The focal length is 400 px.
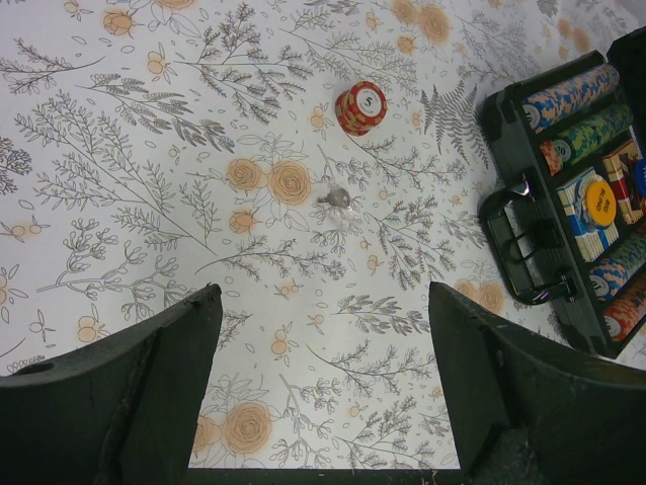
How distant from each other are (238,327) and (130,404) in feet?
0.77

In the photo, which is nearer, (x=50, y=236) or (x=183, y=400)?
(x=183, y=400)

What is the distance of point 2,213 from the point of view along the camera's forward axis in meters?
0.25

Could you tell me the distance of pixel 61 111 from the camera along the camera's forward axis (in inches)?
10.77

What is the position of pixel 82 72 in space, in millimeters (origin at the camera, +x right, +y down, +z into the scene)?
(-171, -121, 282)

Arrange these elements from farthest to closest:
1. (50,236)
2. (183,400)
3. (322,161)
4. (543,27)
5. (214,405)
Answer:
(543,27) → (322,161) → (214,405) → (50,236) → (183,400)

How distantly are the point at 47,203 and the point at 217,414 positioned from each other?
0.19 m

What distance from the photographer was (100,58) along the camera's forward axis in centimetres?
28.8

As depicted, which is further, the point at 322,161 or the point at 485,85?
the point at 485,85

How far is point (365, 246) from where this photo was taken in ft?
1.22

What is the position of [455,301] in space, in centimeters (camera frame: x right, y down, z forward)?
(4.0, 1.8, 12.0)

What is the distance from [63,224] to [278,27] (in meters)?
0.24

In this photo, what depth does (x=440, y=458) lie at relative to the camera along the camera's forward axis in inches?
15.27

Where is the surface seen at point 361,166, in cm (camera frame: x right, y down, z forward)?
(3.7, -7.3, 38.0)

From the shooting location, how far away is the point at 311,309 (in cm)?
34.3

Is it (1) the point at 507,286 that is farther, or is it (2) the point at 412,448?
(1) the point at 507,286

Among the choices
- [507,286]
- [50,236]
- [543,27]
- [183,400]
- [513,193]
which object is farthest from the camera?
[543,27]

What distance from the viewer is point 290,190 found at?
13.56 inches

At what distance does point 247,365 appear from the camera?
314 millimetres

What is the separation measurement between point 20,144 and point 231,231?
14.9cm

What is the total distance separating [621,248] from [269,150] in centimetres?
43.0

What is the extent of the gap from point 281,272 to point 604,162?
42.1 centimetres

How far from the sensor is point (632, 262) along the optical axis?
0.46 m
